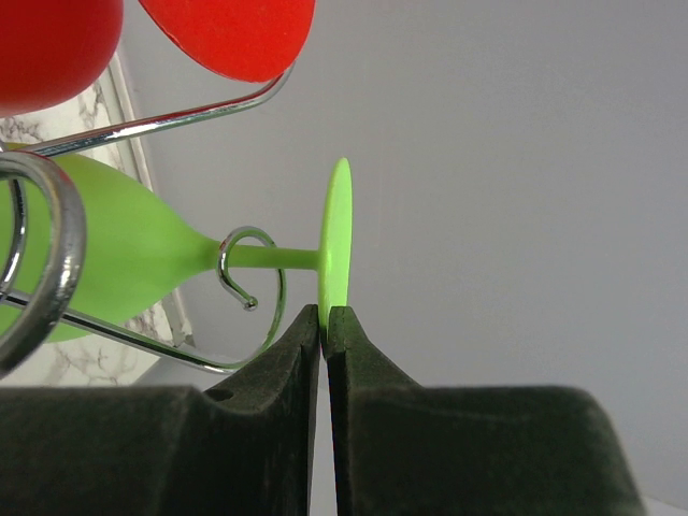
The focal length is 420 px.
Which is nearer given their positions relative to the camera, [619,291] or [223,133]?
[619,291]

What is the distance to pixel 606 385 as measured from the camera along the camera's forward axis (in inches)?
16.85

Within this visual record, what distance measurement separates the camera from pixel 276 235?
1.654 feet

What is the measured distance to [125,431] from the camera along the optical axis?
0.03 m

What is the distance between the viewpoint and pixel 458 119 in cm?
36.3

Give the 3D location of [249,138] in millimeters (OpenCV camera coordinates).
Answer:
(-103, -130, 452)

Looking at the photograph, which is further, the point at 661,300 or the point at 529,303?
the point at 529,303

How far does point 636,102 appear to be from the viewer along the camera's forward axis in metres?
0.31

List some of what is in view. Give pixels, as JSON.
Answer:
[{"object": "green wine glass", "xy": [129, 263]}]

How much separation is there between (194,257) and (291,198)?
1.039 feet

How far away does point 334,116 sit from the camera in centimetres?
40.4

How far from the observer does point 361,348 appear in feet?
0.33

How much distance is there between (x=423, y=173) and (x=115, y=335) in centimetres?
33.0

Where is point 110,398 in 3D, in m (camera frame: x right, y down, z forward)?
(-0.019, 0.011, 0.034)

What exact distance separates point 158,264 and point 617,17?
1.100ft

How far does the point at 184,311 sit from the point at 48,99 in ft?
1.70

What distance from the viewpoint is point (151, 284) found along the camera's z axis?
16.0 cm

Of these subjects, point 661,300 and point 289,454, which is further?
point 661,300
